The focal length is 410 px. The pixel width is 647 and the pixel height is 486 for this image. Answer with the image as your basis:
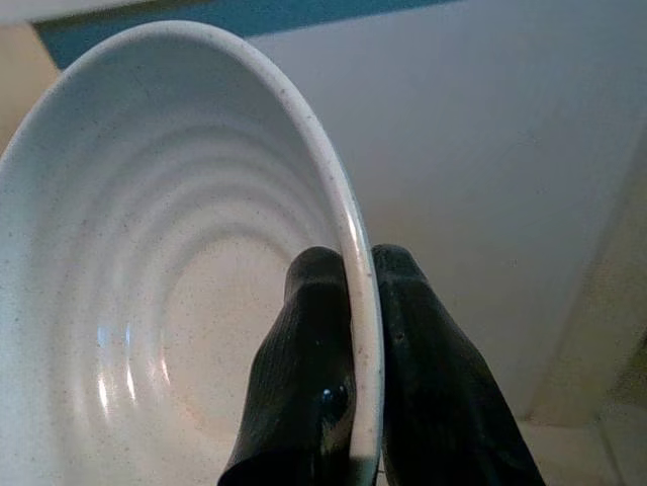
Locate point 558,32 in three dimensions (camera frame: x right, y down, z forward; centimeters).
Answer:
(19.1, -16.5, 33.1)

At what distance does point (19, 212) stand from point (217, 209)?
0.069 m

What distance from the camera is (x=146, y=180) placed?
0.143 meters

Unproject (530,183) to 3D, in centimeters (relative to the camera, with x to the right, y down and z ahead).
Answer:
(21.8, -5.6, 42.9)

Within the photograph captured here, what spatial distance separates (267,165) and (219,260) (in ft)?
0.136

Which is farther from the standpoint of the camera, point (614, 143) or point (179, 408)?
point (614, 143)

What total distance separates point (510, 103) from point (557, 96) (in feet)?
0.131

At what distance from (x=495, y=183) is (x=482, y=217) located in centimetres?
4.6

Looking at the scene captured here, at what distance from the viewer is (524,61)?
0.349m

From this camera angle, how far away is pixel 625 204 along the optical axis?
0.432 meters

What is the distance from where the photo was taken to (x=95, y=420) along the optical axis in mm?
150

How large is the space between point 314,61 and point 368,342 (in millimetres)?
352

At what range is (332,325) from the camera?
0.065m

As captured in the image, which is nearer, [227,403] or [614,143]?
[227,403]

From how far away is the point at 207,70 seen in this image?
103 mm

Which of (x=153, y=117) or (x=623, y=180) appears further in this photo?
(x=623, y=180)

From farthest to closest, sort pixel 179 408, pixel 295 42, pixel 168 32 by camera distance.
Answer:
pixel 295 42
pixel 179 408
pixel 168 32

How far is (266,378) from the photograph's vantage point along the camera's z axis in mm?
61

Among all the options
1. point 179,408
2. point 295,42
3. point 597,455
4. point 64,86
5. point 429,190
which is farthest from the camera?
point 597,455

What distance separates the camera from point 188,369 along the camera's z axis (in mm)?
146

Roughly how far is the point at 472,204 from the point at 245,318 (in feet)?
1.244

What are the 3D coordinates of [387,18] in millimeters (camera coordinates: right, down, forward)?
(54, -180, 337)

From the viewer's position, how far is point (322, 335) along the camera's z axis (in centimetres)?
6.3
